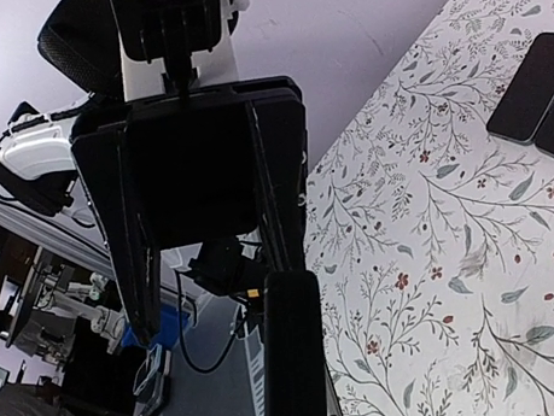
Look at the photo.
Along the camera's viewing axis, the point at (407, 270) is 420 mm out.
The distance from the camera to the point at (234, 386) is 599 mm.
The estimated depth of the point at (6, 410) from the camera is 2040 mm.
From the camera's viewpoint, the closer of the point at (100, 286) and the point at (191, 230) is the point at (191, 230).
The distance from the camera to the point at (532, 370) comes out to 248 mm.
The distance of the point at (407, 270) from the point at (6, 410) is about 2781 mm.
